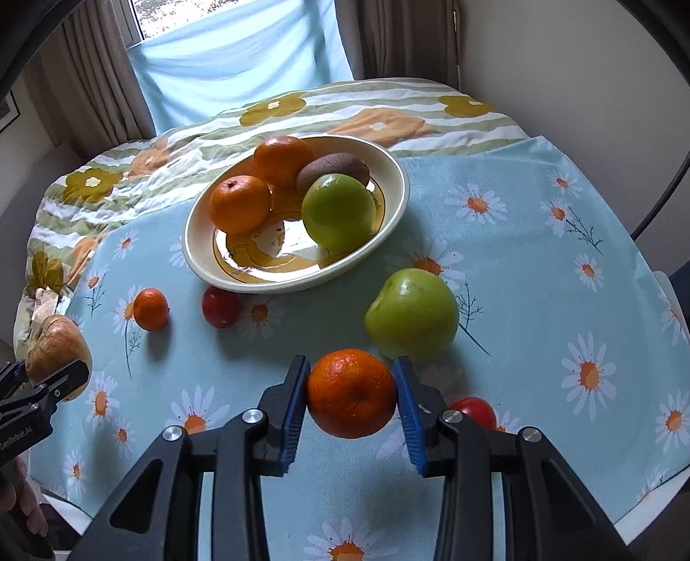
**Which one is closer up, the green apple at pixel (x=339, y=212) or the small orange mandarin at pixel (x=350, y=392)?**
The small orange mandarin, it seems.

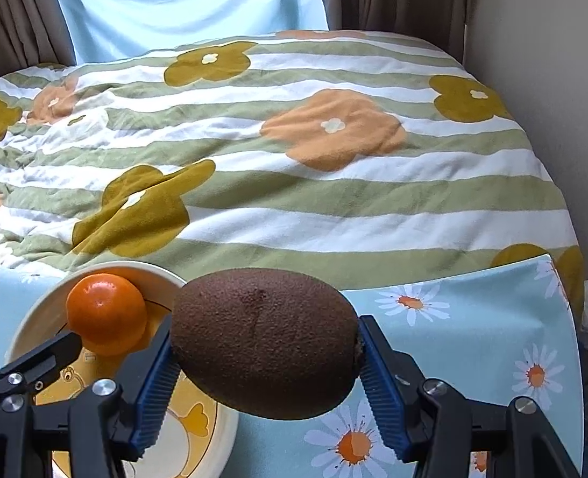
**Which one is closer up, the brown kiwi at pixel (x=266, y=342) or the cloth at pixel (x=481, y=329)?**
The brown kiwi, it seems.

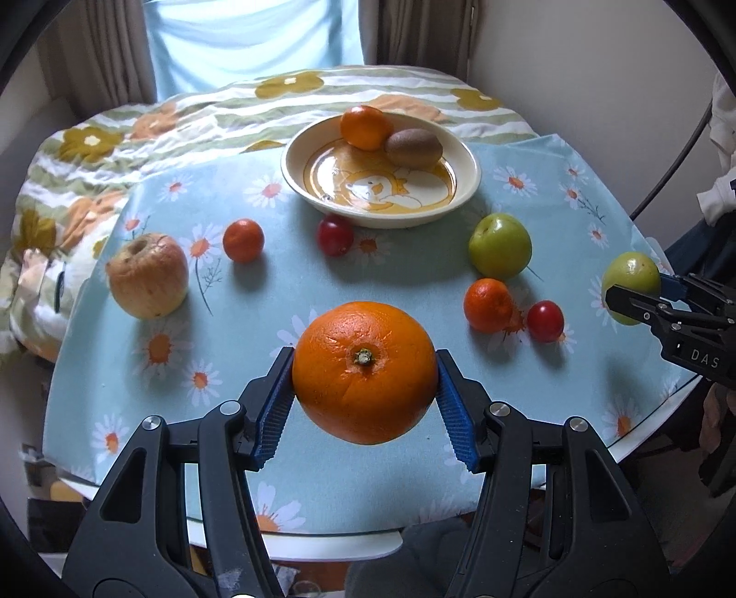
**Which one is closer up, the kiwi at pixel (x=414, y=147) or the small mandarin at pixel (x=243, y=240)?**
The small mandarin, it seems.

